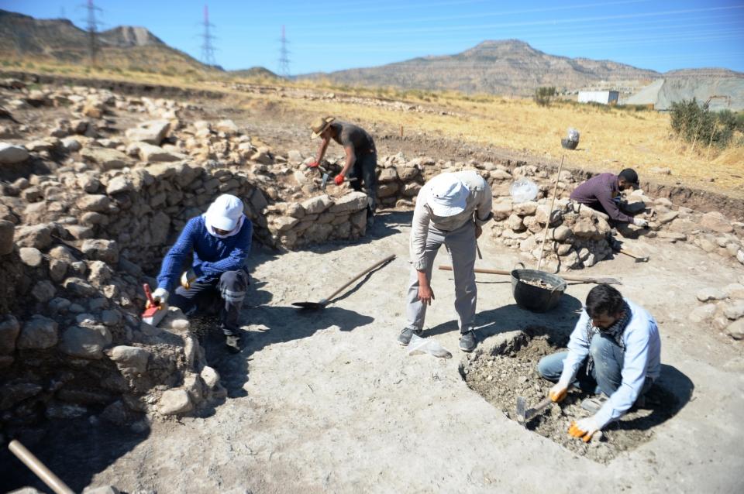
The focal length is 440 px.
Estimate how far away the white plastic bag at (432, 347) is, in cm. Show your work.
Endpoints: (407, 349), (451, 354)
Real size ≈ 40.4 cm
Size in the image = sqrt((451 - 407)^2 + (354 - 349)^2) = 44 px
Distance from the camera = focal length * real size / size in the image = 440 * 40.4 / 44 = 404.0 cm
